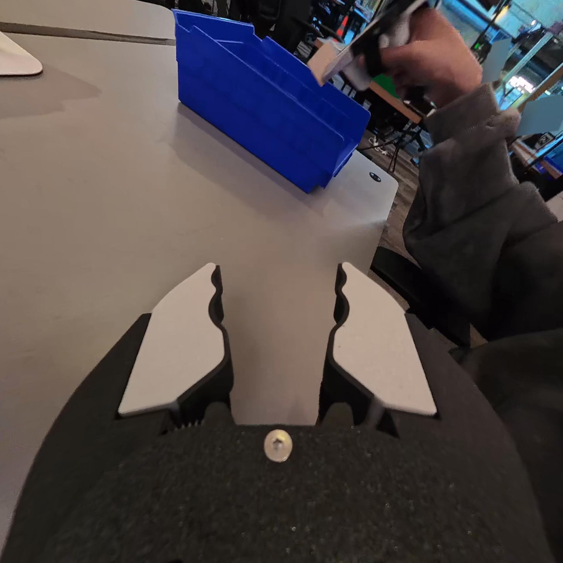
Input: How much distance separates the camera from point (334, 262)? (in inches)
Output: ~13.0 inches.
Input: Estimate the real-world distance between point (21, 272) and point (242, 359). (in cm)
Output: ~17.8 centimetres.
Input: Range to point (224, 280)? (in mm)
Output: ~243 millimetres.
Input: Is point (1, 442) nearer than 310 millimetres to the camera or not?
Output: Yes.
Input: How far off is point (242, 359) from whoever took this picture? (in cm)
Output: ~20.7 centimetres.
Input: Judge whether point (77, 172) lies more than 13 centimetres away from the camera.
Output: Yes.
